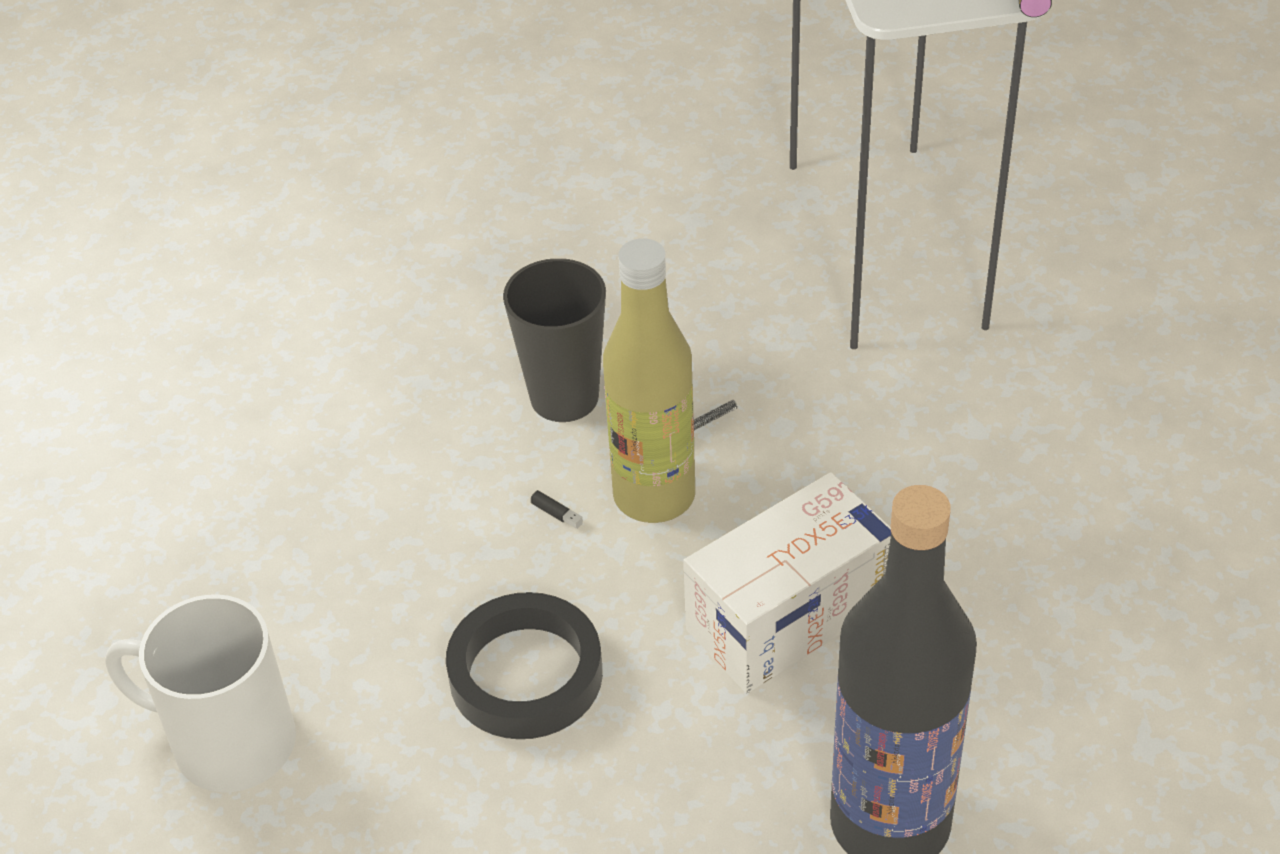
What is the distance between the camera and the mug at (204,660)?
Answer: It's roughly 1.31 meters from the lens.
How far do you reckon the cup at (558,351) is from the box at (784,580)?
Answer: About 0.26 meters apart.
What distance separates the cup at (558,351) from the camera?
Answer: About 1.43 meters from the camera.
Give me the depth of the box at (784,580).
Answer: Looks like 1.29 meters.
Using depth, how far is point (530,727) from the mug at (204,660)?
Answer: Approximately 0.22 meters.
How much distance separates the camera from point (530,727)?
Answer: I'd say 1.30 meters.
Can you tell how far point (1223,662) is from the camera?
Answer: It's 1.33 meters away.
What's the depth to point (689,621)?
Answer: Close to 1.35 meters.
